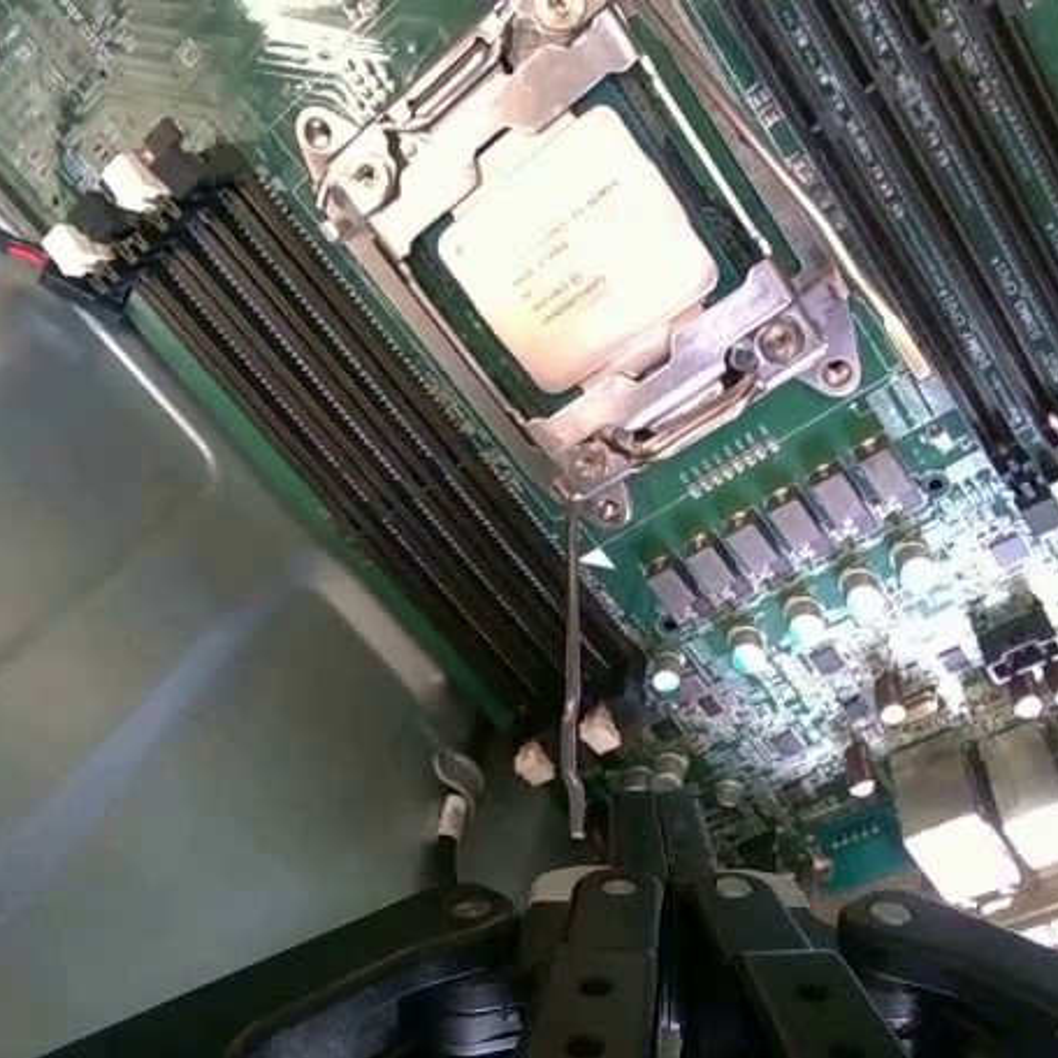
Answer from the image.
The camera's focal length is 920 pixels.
**Judging by the image, how wide do you think the cpu at <574, 244> is in millimeters?**
43 mm

**How much distance separates the camera from the green motherboard at <936, 502> in millimeters?**
Roughly 191 mm.

**What's the z-distance of the cpu at <574, 244> from the camera in millimeters?**
Maybe 170 mm.

**Let me know the depth of the black metal-framed socket at <762, 344>. Give it in millimeters.**
Its depth is about 175 mm.

